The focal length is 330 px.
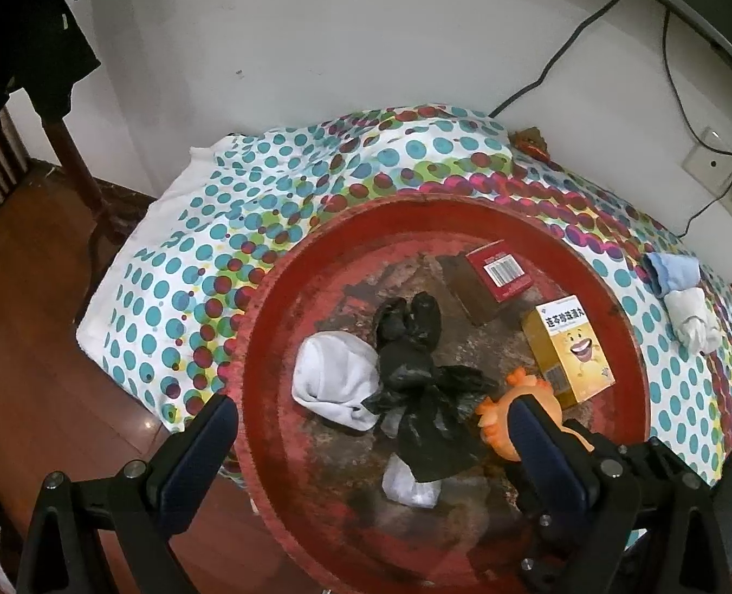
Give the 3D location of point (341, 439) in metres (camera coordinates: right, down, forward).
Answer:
(-0.017, 0.095, 0.208)

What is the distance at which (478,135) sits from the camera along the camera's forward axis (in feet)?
1.204

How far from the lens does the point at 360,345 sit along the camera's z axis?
205mm

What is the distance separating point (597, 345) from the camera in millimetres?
228

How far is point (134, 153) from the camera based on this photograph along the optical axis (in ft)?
2.614

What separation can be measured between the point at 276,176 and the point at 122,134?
70.4cm

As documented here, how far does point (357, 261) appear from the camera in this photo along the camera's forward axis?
281 mm

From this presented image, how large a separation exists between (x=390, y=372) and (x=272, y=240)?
0.977 ft

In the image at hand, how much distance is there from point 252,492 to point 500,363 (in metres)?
0.202

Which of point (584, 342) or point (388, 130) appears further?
point (388, 130)

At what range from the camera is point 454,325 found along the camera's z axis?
261 mm

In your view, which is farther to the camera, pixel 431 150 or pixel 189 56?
pixel 189 56

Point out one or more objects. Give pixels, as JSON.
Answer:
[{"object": "orange toy", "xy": [499, 415]}]

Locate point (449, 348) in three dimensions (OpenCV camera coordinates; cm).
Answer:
(6.5, 4.0, 24.9)

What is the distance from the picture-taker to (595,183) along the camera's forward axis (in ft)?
1.340

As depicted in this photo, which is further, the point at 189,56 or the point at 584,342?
the point at 189,56

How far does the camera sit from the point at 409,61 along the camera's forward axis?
0.387m

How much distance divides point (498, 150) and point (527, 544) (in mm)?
411
